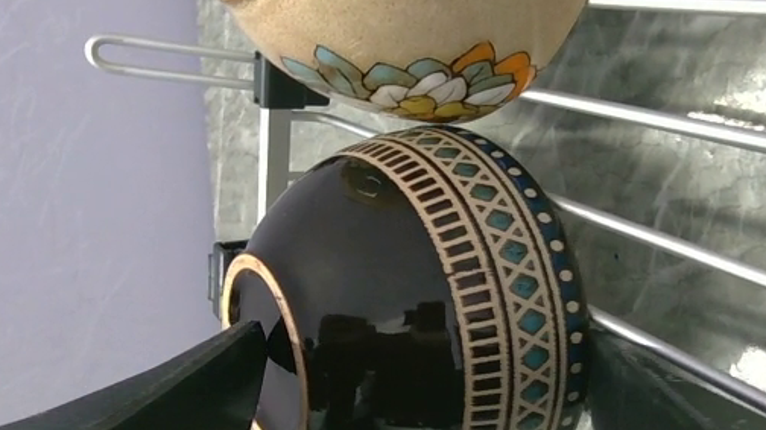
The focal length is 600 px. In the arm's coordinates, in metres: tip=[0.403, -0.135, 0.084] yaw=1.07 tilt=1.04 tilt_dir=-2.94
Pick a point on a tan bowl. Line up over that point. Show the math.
Tan bowl: pixel (423, 11)
Spot straight below the gripper: (425, 340)
Gap right in the picture ≈ 0.012 m
Gap up in the picture ≈ 0.074 m
Picture right, in the arm's axes = (cos(yaw), sin(yaw)) = (cos(1.07), sin(1.07)) = (0.480, 0.877)
Picture up, in the arm's axes = (-sin(yaw), cos(yaw)) = (-0.877, 0.480)
Move = gap right × picture right + gap up × picture up = 0.012 × (0.480, 0.877) + 0.074 × (-0.877, 0.480) = (-0.059, 0.046) m
Target = tip + move = (0.403, -0.135) + (-0.059, 0.046) = (0.344, -0.089) m
Distance to move = √((-0.059)² + 0.046²) = 0.075 m
Lined up before the move (within 0.02 m)? 0.075 ≥ 0.02, so no
